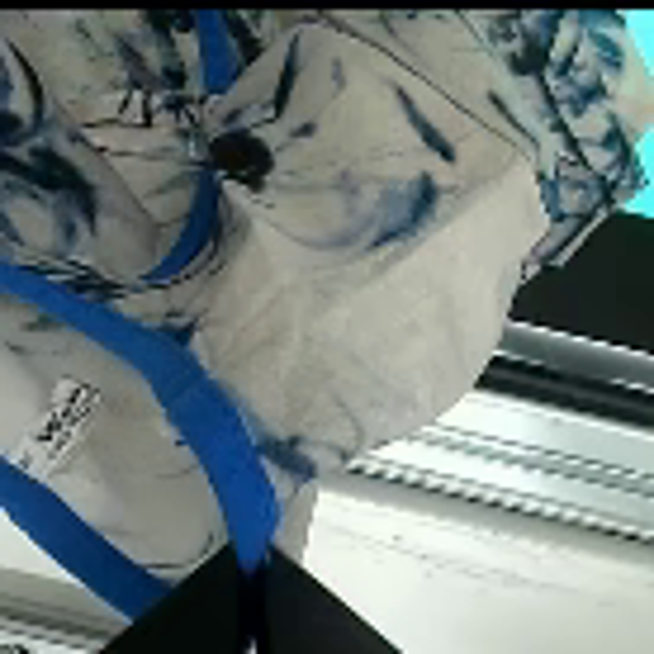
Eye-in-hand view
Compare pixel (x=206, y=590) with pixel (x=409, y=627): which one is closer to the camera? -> Pixel (x=206, y=590) is closest.
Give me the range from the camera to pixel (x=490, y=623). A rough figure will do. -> I'd say 15 in.
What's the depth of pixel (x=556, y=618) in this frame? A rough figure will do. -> 15 in or so.
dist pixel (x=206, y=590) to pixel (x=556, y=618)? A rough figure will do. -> approx 10 in
